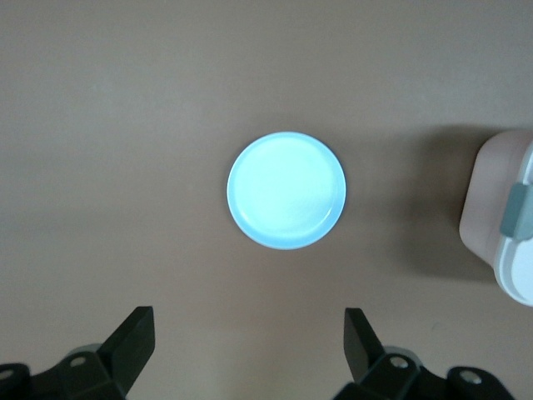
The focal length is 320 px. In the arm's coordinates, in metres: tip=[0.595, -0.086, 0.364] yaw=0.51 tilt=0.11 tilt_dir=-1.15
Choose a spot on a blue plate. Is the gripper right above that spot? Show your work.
Blue plate: at (286, 191)
Going straight down, the gripper lands at: (264, 197)
Gap right in the image ≈ 0.034 m
Gap up in the image ≈ 0.010 m
Image right, in the arm's axes = (cos(yaw), sin(yaw)) = (cos(0.51), sin(0.51)) = (0.873, 0.488)
Image up, in the arm's axes = (-sin(yaw), cos(yaw)) = (-0.488, 0.873)
Move = gap right × image right + gap up × image up = 0.034 × (0.873, 0.488) + 0.010 × (-0.488, 0.873) = (0.025, 0.025) m
Target = tip + move = (0.595, -0.086) + (0.025, 0.025) = (0.620, -0.061) m
Distance to move = √(0.025² + 0.025²) = 0.035 m
Lined up (within 0.02 m)? 0.035 ≥ 0.02, so no
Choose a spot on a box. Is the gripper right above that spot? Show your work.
Box: at (499, 208)
Going straight down, the gripper lands at: (264, 197)
Gap right in the image ≈ 0.306 m
Gap up in the image ≈ -0.002 m
Image right, in the arm's axes = (cos(yaw), sin(yaw)) = (cos(0.51), sin(0.51)) = (0.873, 0.488)
Image up, in the arm's axes = (-sin(yaw), cos(yaw)) = (-0.488, 0.873)
Move = gap right × image right + gap up × image up = 0.306 × (0.873, 0.488) + (-0.002) × (-0.488, 0.873) = (0.268, 0.148) m
Target = tip + move = (0.595, -0.086) + (0.268, 0.148) = (0.863, 0.062) m
Distance to move = √(0.268² + 0.148²) = 0.306 m
Lined up (within 0.02 m)? 0.306 ≥ 0.02, so no
